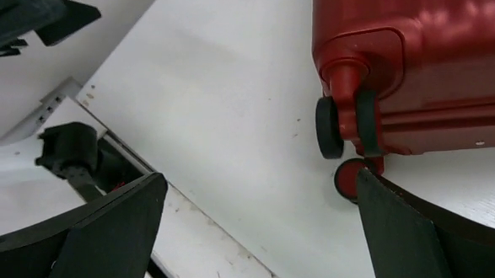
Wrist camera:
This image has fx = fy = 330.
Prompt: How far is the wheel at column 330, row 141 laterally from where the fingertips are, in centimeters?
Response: 5.4 cm right.

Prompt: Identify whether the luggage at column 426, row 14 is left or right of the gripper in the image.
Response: Right.

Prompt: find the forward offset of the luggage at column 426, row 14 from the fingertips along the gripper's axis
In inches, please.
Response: About 5.8 in.

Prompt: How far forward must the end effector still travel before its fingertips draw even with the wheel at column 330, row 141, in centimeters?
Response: About 9.1 cm.

